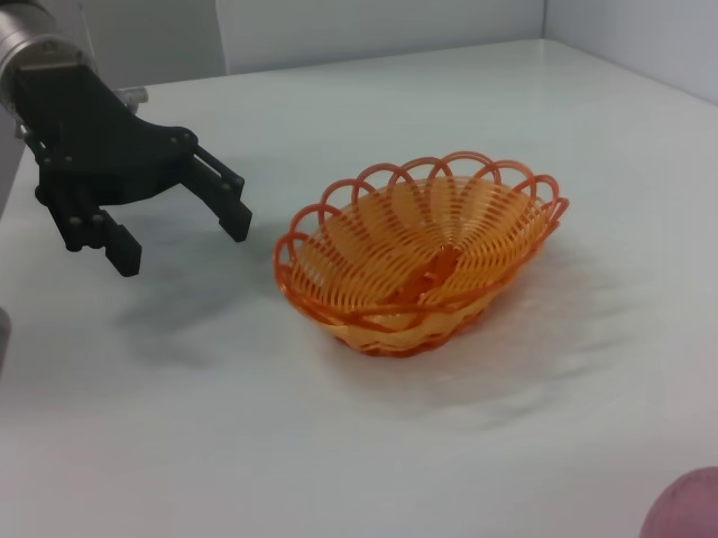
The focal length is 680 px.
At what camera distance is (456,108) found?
596 millimetres

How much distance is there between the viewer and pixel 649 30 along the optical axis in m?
0.652

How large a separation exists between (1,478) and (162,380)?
0.068 metres

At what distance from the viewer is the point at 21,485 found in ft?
0.801

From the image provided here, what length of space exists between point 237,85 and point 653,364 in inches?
21.40

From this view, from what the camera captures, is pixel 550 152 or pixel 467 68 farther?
pixel 467 68

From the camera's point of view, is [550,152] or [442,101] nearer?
[550,152]

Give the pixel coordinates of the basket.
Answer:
[415,252]

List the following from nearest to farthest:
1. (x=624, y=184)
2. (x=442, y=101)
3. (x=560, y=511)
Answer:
(x=560, y=511) → (x=624, y=184) → (x=442, y=101)

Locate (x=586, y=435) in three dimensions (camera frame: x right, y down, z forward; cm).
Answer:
(8.0, 6.0, 24.9)

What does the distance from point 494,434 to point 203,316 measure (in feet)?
0.503

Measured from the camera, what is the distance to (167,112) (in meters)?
0.632

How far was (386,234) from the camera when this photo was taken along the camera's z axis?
0.350 meters

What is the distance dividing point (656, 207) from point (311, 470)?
0.896ft

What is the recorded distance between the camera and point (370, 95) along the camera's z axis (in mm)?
648

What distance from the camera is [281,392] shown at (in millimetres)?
279

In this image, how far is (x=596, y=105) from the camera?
22.72 inches

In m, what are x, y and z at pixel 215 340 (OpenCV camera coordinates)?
(-0.069, 0.032, 0.313)
